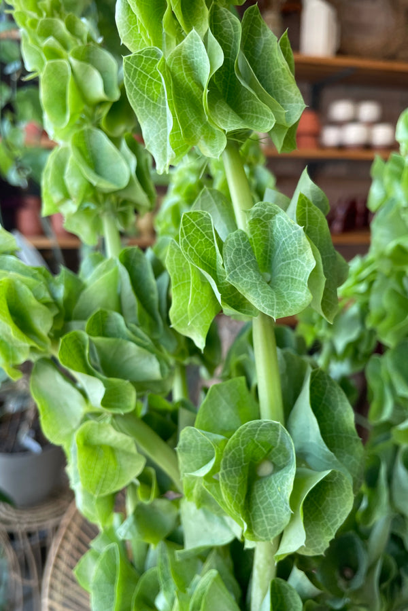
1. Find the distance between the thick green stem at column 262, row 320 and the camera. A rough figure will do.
281 millimeters
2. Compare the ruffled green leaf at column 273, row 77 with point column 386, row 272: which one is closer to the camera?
The ruffled green leaf at column 273, row 77
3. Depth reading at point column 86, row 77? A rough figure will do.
297 millimeters
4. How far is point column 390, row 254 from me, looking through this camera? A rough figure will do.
326 millimeters
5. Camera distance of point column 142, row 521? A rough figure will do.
305 millimeters
